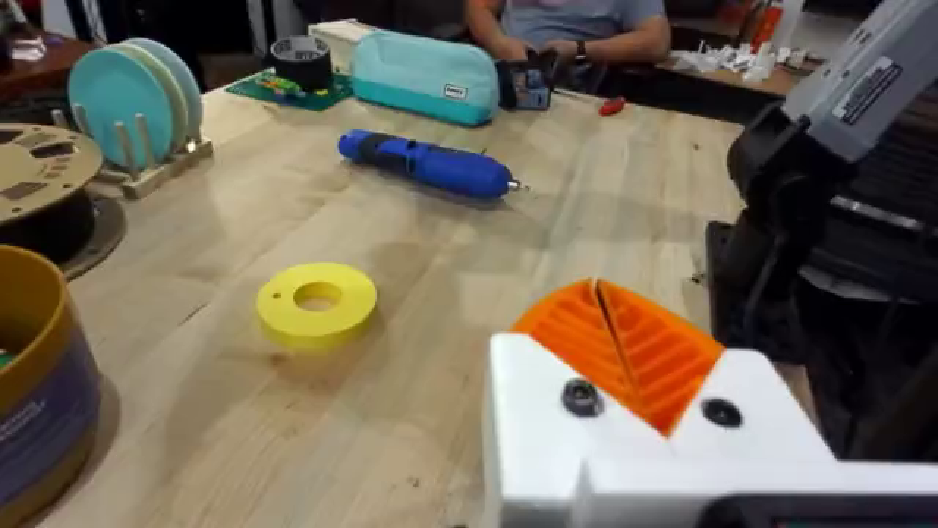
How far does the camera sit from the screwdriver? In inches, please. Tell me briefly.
The screwdriver lies at roughly 22.9in from the camera.

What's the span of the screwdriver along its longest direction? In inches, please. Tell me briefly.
A ruler laid along the screwdriver would read about 8.4in.

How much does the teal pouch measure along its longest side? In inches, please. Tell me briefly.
The estimated length of the teal pouch is 9.1in.

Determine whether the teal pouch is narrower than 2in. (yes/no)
no

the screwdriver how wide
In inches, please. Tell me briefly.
The estimated width of the screwdriver is 1.8in.

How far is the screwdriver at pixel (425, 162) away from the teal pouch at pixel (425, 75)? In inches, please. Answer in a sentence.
Going straight from the screwdriver to the teal pouch covers 9.5in.

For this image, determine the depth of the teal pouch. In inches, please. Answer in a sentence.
From the viewpoint of this photo, the teal pouch is 30.0in away.

